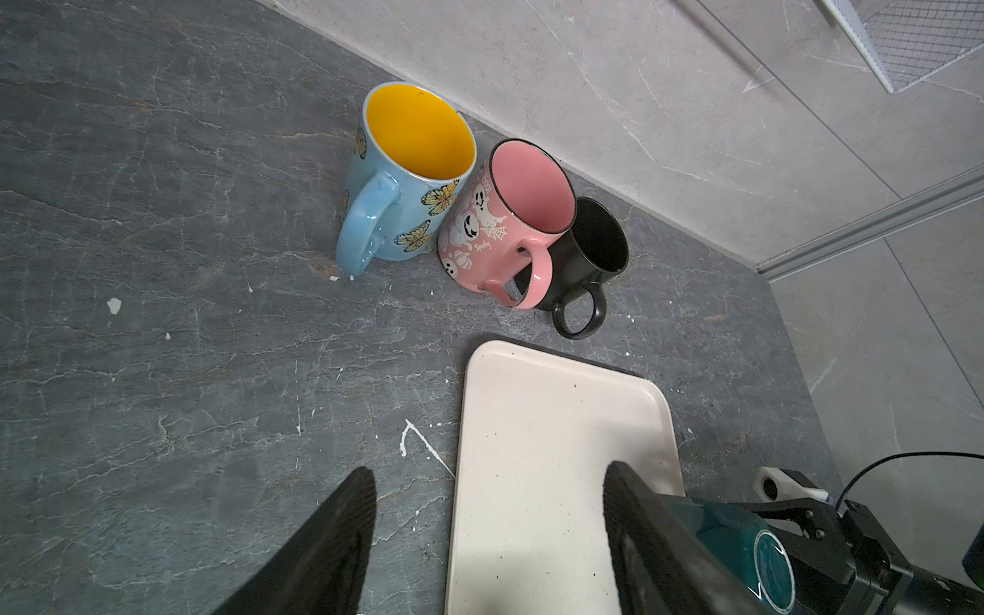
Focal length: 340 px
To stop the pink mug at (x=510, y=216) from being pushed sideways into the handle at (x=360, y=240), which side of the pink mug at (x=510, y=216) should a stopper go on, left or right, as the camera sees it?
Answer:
Left
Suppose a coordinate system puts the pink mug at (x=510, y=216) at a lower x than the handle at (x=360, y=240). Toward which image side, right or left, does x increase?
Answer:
Left
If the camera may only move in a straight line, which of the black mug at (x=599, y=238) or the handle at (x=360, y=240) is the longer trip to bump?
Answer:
The black mug
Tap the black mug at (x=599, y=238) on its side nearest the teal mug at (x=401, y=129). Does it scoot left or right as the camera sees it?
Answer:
Right
